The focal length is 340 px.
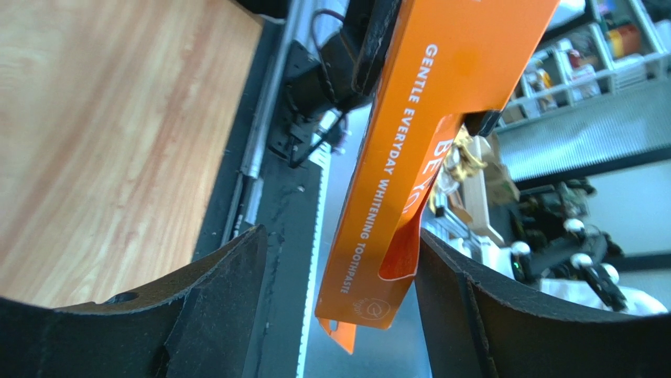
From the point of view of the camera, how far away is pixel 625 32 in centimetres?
359.1

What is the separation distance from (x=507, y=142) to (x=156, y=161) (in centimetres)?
452.9

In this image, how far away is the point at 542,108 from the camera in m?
4.002

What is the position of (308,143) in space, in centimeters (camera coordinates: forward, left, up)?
(48.1, 4.5, 6.9)

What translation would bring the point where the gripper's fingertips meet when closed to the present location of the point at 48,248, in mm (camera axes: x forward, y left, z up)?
(91, 208, -21)

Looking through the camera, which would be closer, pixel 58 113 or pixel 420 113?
pixel 420 113

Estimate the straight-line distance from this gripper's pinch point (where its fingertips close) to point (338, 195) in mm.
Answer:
373

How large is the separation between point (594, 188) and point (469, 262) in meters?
4.842

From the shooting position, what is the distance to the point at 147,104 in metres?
0.321

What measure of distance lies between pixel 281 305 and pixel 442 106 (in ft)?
1.137

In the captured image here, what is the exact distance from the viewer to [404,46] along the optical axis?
80mm

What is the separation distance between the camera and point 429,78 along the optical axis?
0.084 metres

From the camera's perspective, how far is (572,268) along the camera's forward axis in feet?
3.112

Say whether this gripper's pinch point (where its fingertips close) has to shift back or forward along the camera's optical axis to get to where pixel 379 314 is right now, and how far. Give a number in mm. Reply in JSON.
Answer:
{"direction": "back", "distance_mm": 19}

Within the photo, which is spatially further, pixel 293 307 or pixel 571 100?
pixel 571 100

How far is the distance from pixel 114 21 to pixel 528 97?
442.9 cm

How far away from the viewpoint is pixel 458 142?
0.773 m

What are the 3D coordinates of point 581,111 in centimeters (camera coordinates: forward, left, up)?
(387.8, -277.3, 92.8)

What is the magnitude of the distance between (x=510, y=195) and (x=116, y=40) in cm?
387.8

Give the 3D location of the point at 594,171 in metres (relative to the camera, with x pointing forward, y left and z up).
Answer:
(3.713, -2.799, 0.230)

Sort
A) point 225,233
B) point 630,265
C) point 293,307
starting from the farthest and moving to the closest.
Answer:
point 630,265 → point 293,307 → point 225,233

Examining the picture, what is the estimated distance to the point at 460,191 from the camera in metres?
1.145

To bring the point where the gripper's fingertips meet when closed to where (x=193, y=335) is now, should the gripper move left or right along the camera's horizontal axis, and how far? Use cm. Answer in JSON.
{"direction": "left", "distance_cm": 3.1}

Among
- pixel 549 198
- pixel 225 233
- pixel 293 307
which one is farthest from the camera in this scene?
pixel 549 198

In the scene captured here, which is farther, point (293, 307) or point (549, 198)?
point (549, 198)

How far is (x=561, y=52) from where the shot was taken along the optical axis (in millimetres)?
3831

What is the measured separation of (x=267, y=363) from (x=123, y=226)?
198 mm
